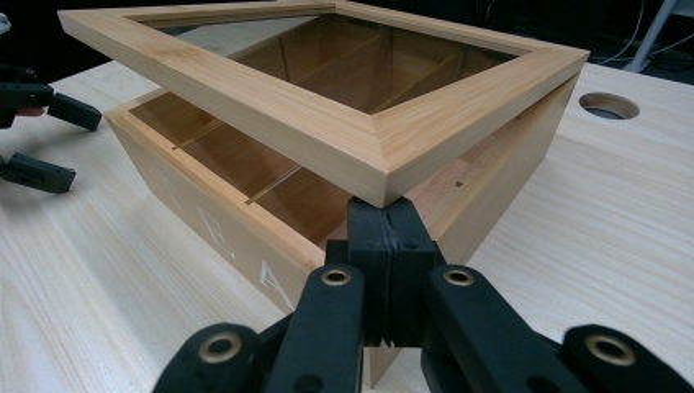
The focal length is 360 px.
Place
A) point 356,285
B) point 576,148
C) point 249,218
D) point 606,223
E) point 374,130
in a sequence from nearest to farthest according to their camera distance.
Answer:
point 356,285
point 374,130
point 249,218
point 606,223
point 576,148

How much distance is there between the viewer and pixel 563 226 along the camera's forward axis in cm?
23.8

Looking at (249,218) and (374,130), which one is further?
(249,218)

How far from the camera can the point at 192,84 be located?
0.141 meters

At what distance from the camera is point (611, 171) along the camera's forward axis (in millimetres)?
273

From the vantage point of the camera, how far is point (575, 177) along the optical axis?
27.0 cm

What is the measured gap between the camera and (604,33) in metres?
1.910

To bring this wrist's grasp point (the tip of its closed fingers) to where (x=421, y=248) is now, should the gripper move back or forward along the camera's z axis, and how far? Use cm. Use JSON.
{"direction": "back", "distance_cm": 3.8}

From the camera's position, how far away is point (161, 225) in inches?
10.37

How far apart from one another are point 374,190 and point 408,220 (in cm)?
1.1

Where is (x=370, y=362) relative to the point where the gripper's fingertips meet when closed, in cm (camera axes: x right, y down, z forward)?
(0.2, 6.7, 4.3)

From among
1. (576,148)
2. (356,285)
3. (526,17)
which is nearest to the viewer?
(356,285)

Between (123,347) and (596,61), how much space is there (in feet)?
7.040

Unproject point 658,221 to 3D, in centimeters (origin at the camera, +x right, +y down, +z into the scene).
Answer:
(20.9, 1.7, 23.6)

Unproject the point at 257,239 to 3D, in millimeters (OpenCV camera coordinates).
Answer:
(-40, 20, 159)

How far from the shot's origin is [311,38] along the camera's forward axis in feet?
1.052

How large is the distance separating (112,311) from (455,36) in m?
0.299

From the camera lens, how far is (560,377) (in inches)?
1.84

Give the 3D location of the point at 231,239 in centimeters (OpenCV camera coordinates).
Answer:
(-6.2, 2.4, 19.3)

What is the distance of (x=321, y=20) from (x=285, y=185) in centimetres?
21.5

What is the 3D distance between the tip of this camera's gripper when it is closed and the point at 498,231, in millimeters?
158

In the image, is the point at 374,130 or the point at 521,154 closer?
the point at 374,130

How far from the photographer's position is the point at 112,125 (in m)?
0.236

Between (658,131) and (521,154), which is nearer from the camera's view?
(521,154)

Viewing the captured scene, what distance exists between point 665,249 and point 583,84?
0.215 meters

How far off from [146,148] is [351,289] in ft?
0.625

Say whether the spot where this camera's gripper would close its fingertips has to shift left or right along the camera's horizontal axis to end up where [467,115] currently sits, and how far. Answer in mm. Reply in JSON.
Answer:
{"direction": "right", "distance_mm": 33}
